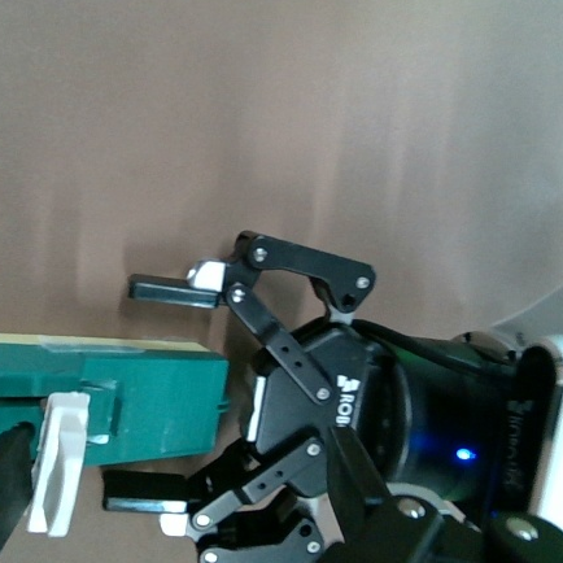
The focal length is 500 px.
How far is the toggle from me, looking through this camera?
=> 5.2 inches.
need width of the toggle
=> 0.5 inches.
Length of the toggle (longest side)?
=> 1.5 inches.
